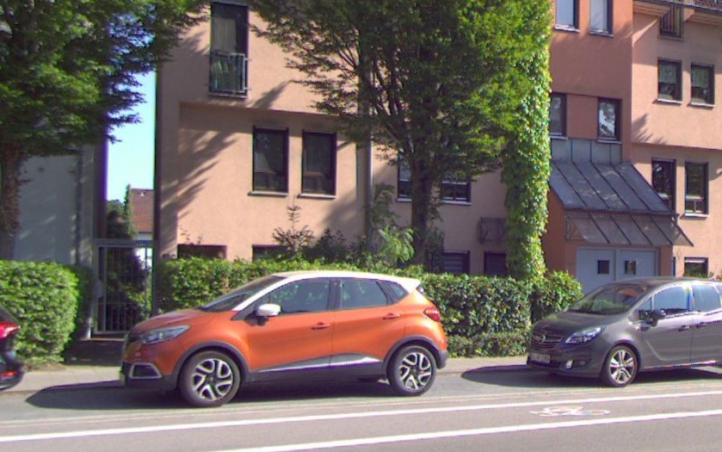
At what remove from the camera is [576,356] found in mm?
11994

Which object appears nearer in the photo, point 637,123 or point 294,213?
point 294,213

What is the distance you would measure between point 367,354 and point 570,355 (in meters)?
3.14

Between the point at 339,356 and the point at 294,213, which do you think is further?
the point at 294,213

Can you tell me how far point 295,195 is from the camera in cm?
2069

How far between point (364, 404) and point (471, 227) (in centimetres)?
1211

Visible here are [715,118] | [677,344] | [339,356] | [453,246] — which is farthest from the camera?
[715,118]

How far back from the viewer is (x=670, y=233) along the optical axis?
62.3 ft

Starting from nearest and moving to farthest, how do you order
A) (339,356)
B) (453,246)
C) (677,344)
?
(339,356), (677,344), (453,246)

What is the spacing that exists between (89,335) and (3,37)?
6.30 meters

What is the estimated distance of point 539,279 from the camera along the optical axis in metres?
16.4

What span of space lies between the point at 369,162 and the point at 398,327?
10428 mm

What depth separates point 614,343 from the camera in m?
12.2

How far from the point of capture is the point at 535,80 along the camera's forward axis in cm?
1627

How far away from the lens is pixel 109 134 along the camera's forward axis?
15.3 m

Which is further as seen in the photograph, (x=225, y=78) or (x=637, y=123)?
(x=637, y=123)

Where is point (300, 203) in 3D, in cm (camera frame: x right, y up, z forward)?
(-136, 51, 2067)

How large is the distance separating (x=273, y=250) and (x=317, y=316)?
22.7ft

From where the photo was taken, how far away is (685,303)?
42.5ft

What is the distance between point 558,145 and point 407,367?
1173 cm

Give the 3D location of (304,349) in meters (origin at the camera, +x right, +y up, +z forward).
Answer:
(-0.67, -1.46, 10.62)

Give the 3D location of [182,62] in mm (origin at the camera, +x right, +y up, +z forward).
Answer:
(-3869, 3472, 19916)

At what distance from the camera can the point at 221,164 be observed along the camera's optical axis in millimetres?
20284
